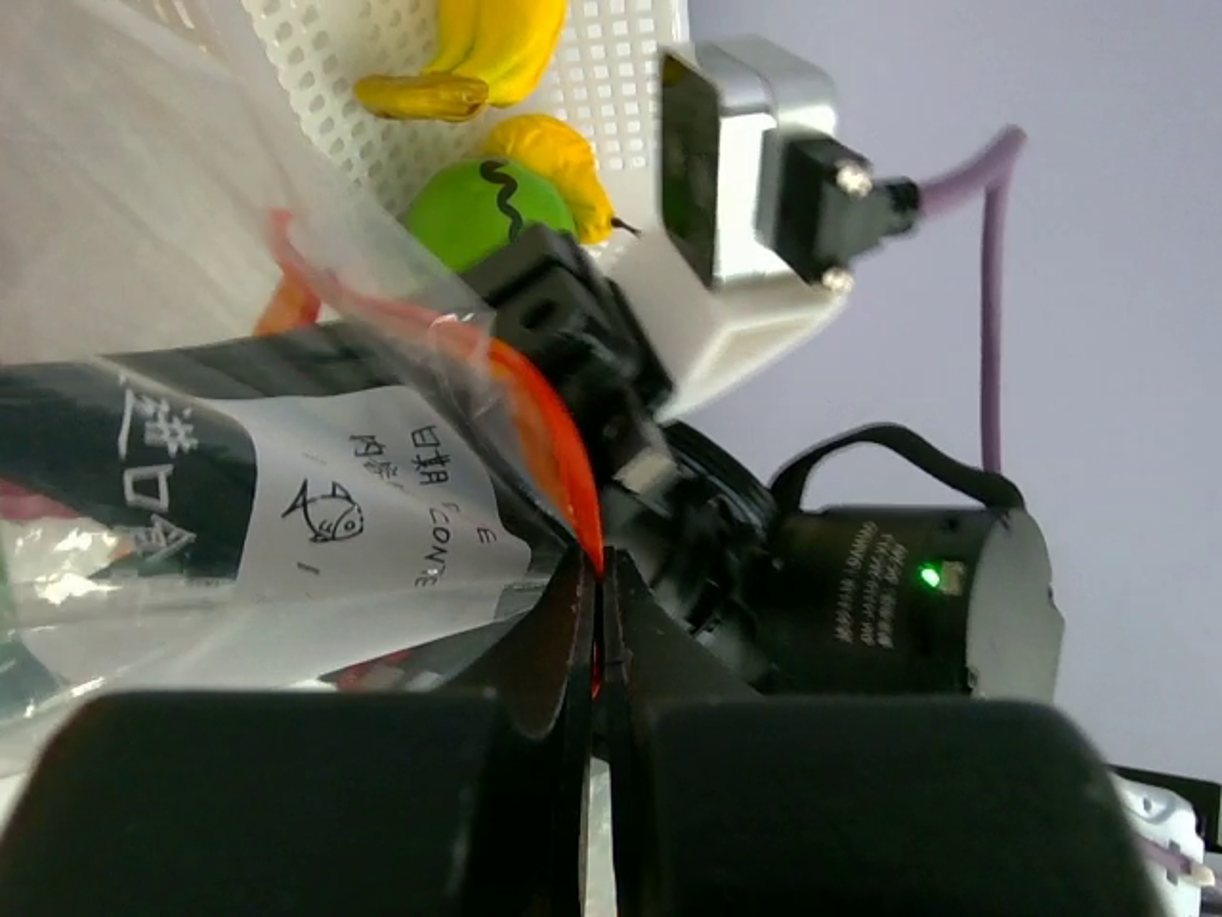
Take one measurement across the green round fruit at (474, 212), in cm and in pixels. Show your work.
True size ≈ 6.9 cm
Edges: (412, 233), (552, 187)
Apparent size = √((552 − 412)² + (233 − 187)²) = 147 px
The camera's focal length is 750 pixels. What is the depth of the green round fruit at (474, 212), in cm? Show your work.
Depth = focal length × true size ÷ apparent size = 750 × 6.9 ÷ 147 = 35.2 cm
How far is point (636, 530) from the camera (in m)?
0.18
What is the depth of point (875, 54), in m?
0.61
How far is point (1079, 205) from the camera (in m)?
0.59
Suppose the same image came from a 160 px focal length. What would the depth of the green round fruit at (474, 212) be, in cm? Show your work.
Depth = focal length × true size ÷ apparent size = 160 × 6.9 ÷ 147 = 7.5 cm
